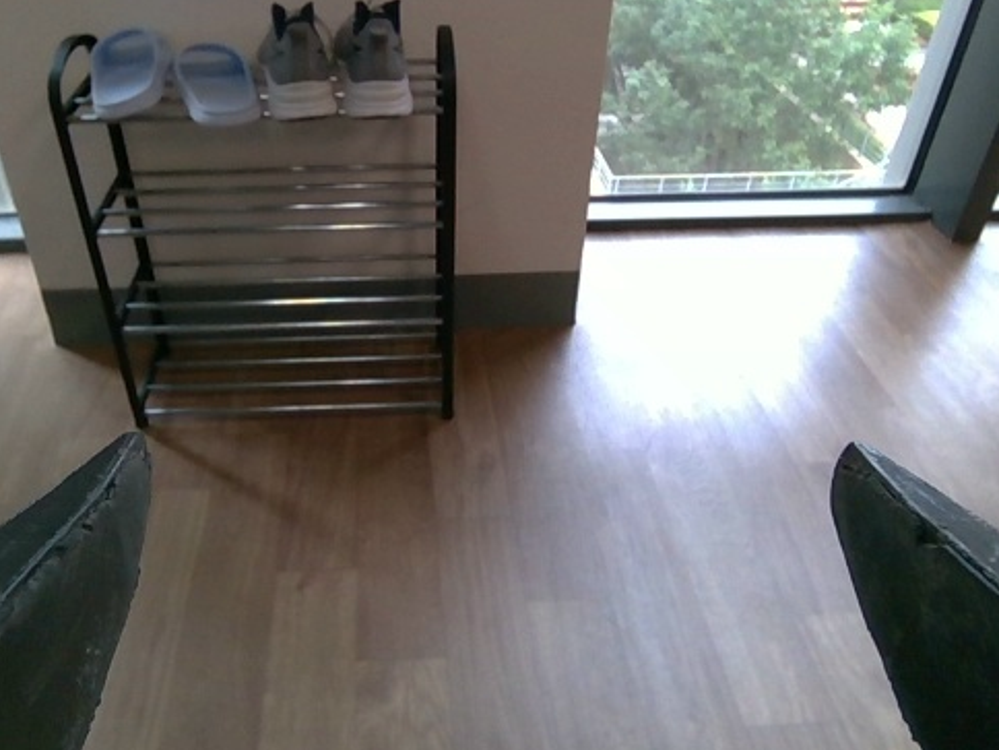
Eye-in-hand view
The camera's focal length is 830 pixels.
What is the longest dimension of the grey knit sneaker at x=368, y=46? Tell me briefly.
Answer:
Roughly 14.9 cm.
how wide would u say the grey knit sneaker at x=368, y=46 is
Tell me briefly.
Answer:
8.0 cm or so.
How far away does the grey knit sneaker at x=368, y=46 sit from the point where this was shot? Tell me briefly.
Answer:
Around 100.9 cm.
